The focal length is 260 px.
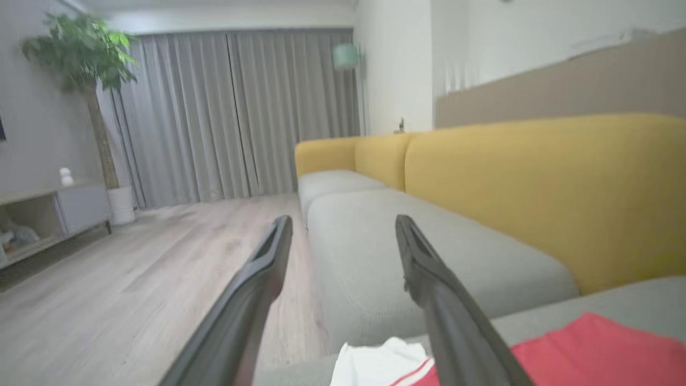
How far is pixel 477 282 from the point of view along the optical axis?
550mm

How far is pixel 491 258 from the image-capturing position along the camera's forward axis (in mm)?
621

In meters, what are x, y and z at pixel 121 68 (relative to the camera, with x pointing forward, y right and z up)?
(2.297, -2.018, 1.238)

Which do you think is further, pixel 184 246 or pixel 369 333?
pixel 184 246

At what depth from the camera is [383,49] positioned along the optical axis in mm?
2433

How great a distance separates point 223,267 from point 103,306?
21.56 inches

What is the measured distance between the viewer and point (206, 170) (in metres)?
3.312

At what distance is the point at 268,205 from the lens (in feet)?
9.679

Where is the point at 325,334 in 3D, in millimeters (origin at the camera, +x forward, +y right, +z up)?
(911, -59, -459)

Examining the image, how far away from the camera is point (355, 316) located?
0.524 m

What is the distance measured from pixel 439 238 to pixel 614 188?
395 millimetres

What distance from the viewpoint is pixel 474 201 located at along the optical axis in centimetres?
97.8

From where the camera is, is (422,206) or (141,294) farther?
(141,294)

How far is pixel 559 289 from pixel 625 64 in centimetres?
70.1

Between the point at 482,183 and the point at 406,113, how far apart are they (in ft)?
4.550

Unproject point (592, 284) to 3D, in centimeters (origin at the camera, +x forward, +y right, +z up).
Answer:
(59.3, 59.3, -19.2)

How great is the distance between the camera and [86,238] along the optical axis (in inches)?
86.50

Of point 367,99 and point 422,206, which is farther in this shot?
point 367,99

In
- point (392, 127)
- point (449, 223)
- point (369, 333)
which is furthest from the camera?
point (392, 127)

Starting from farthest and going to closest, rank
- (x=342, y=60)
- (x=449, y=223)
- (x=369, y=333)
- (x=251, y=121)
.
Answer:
(x=251, y=121)
(x=342, y=60)
(x=449, y=223)
(x=369, y=333)

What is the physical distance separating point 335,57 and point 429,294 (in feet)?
10.851

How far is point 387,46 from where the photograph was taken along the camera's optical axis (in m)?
2.326

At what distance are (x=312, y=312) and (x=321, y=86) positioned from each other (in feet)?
10.079
